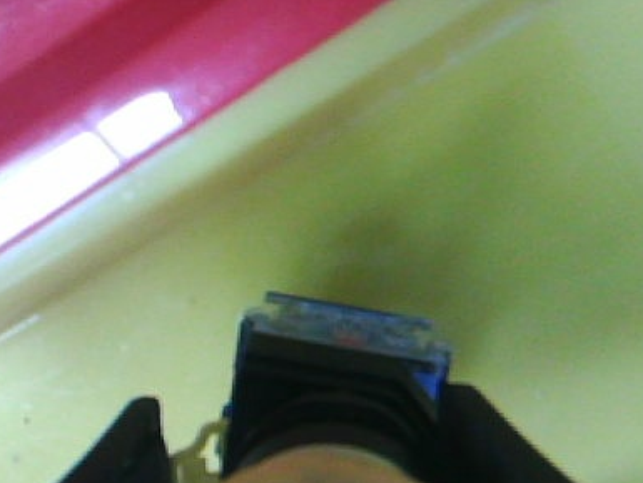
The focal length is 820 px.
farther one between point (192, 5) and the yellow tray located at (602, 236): the yellow tray located at (602, 236)
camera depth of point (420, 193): 0.168 m
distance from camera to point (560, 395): 0.181 m
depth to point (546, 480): 0.086 m
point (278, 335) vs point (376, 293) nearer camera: point (278, 335)
